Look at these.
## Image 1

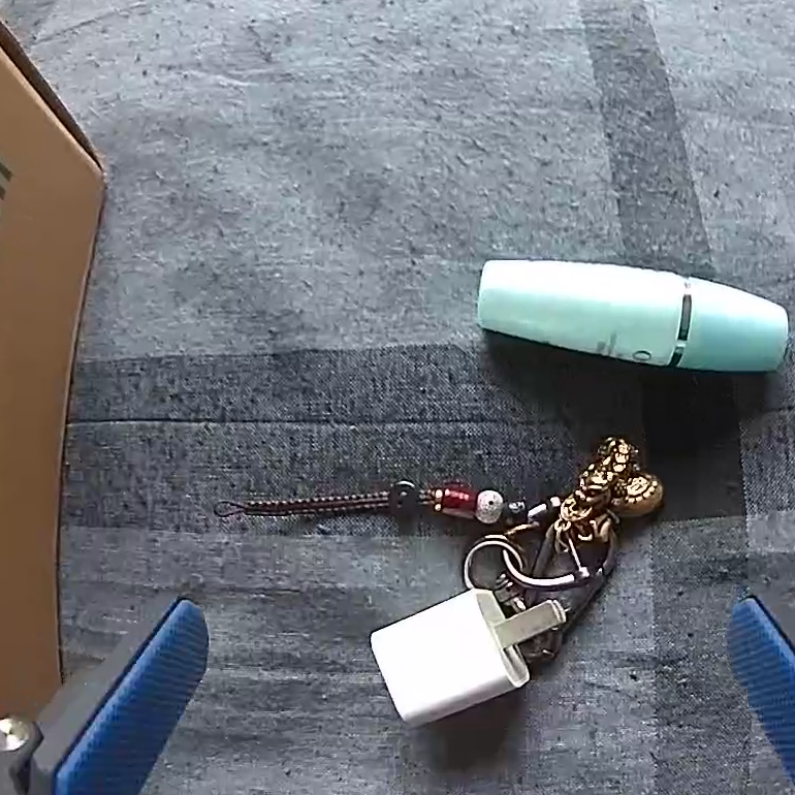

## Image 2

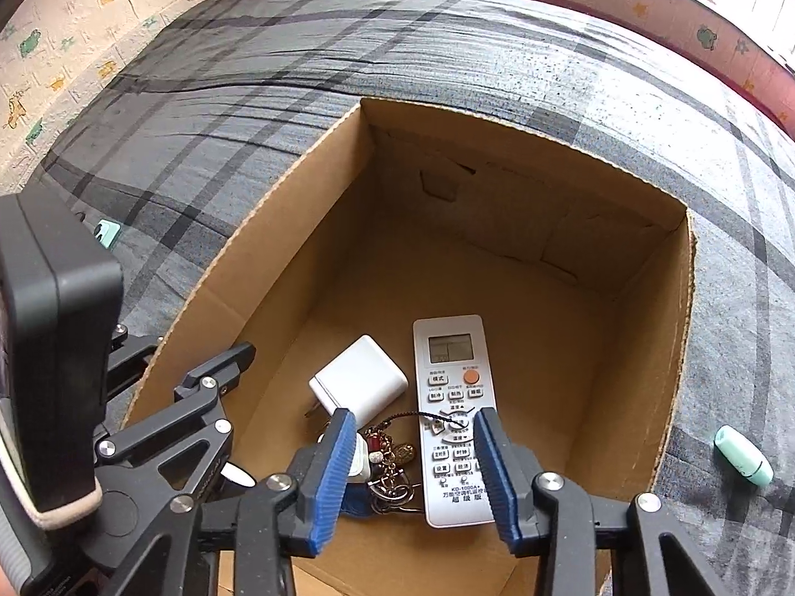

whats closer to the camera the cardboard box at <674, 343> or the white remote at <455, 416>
the cardboard box
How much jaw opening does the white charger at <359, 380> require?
~2.0 in
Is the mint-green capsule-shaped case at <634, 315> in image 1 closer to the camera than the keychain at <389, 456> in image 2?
yes
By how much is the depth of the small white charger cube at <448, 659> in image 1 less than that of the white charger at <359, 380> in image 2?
2.4 in
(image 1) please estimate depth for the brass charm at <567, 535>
~6.6 in
